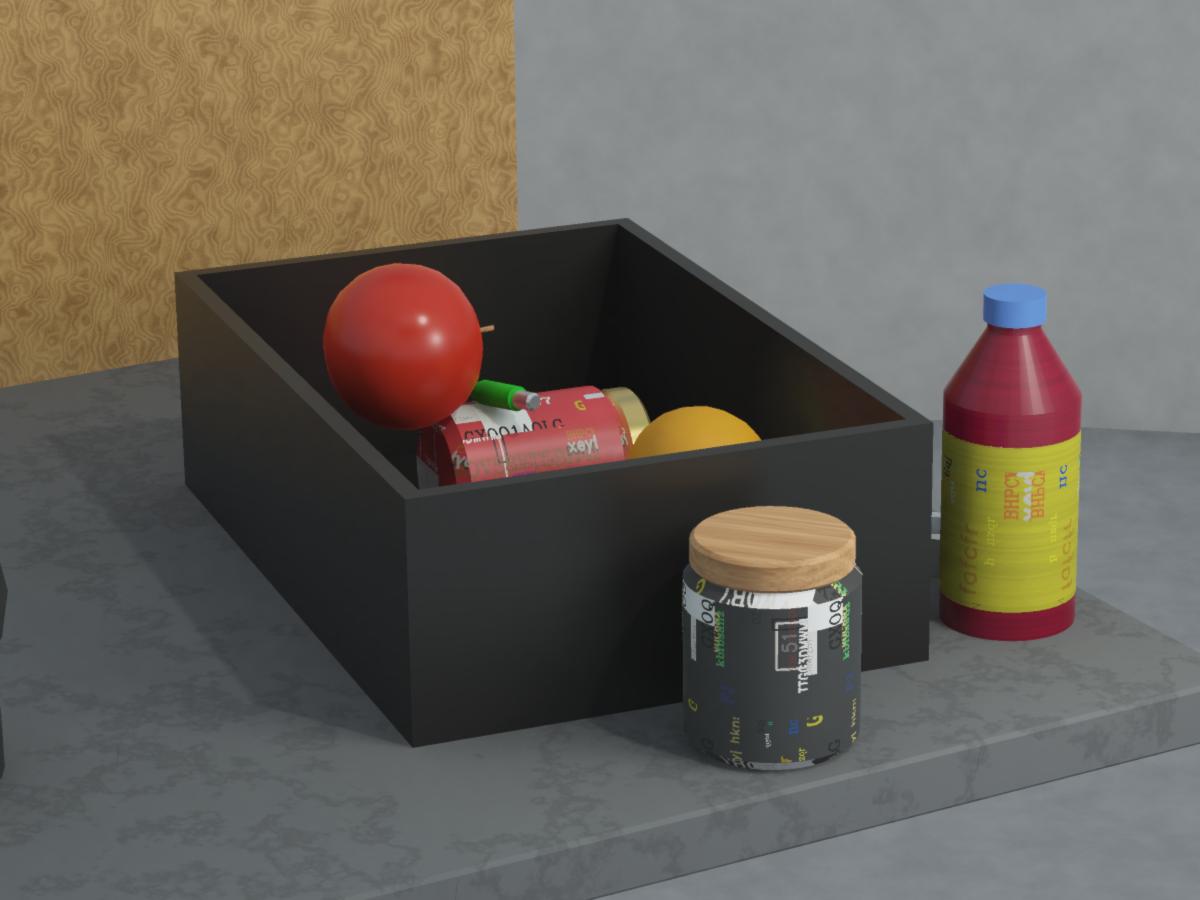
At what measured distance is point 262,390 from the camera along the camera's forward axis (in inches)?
72.82

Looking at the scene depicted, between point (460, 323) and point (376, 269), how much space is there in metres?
0.053

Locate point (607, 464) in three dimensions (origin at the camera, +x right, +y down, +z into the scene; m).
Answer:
(0.003, 0.007, 1.691)

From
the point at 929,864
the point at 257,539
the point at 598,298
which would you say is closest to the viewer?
the point at 257,539

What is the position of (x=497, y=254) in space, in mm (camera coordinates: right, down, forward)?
(-56, -107, 2041)

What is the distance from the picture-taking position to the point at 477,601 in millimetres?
1680

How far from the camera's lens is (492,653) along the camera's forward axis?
1691 millimetres

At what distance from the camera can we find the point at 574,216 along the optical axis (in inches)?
173.13

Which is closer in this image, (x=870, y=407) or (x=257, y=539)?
(x=870, y=407)

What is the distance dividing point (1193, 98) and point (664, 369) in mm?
2304

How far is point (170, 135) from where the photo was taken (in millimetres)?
2242

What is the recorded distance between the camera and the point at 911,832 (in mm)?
3335

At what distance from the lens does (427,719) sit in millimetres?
1689

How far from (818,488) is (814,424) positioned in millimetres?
122

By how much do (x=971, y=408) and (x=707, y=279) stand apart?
0.235 metres

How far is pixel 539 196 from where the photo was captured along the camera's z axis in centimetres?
439.7

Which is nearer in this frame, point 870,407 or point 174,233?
point 870,407
